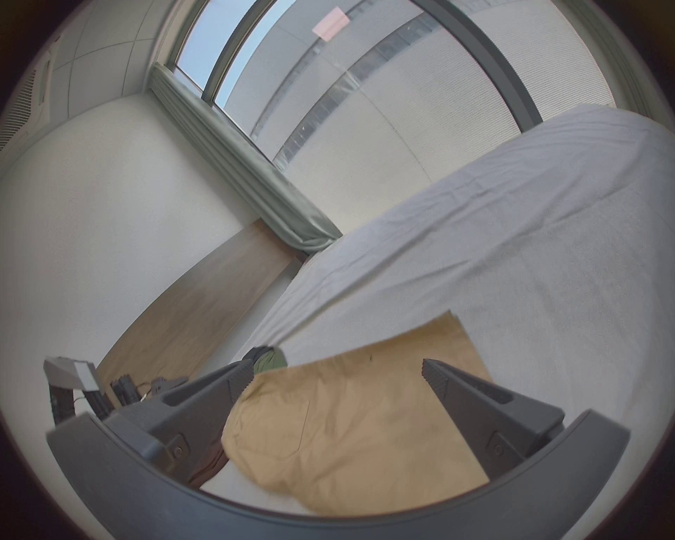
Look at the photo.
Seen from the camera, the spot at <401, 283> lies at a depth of 36.8 cm.
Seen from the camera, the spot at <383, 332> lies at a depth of 30.0 cm.
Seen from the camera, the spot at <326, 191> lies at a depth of 114.2 cm.
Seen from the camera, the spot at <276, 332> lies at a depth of 64.5 cm.
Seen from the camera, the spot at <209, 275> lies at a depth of 89.1 cm.
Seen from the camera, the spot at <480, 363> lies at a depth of 15.0 cm.
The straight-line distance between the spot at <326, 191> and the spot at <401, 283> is 96.9 cm.
